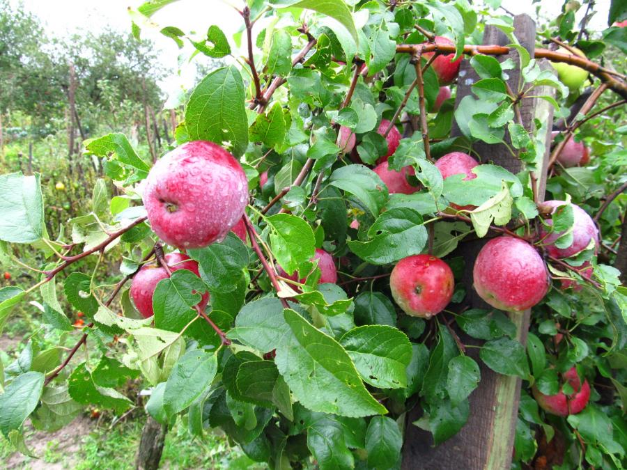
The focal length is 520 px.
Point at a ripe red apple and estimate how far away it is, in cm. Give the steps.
Location: (195, 195)
Edges: (163, 239), (227, 152)
Apparent size = sqrt((227 - 163)**2 + (239 - 152)**2) = 108 px
Actual size ~ 7.5 cm
Depth = focal length * actual size / apparent size = 520 * 7.5 / 108 = 36.1 cm
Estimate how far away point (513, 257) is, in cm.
50.7
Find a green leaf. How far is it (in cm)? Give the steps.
Location: (321, 372)
Edges: (283, 313), (363, 415)
Apparent size = sqrt((363 - 283)**2 + (415 - 313)**2) = 130 px
Actual size ~ 8.6 cm
Depth = focal length * actual size / apparent size = 520 * 8.6 / 130 = 34.4 cm
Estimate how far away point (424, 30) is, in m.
0.61
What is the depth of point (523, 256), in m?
0.51
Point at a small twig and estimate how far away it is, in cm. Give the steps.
Location: (262, 257)
Edges: (243, 215), (286, 308)
Apparent size = sqrt((286 - 243)**2 + (308 - 215)**2) = 102 px
Actual size ~ 7.9 cm
Depth = focal length * actual size / apparent size = 520 * 7.9 / 102 = 40.3 cm
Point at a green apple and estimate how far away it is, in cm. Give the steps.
Location: (570, 71)
Edges: (563, 47), (576, 90)
Apparent size = sqrt((576 - 563)**2 + (90 - 47)**2) = 45 px
Actual size ~ 6.2 cm
Depth = focal length * actual size / apparent size = 520 * 6.2 / 45 = 71.6 cm
